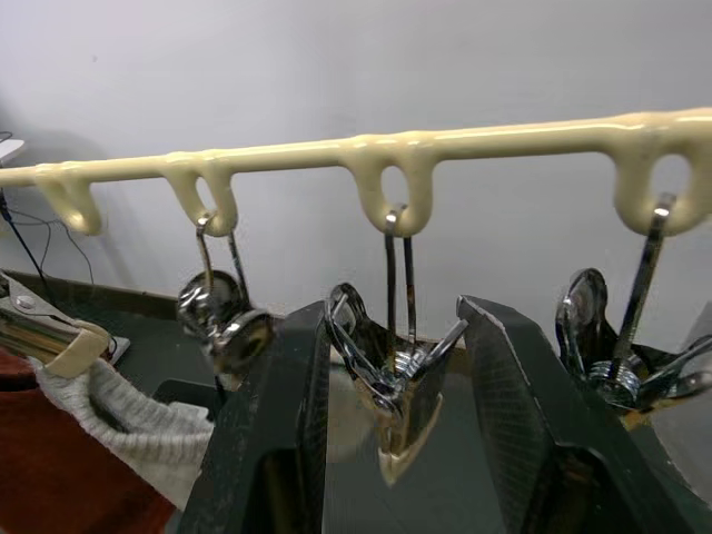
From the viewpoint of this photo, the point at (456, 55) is 0.662 m away.
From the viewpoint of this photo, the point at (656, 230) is 0.098 m away.
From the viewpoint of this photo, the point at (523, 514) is 0.070 m away.
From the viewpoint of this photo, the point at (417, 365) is 0.105 m away.
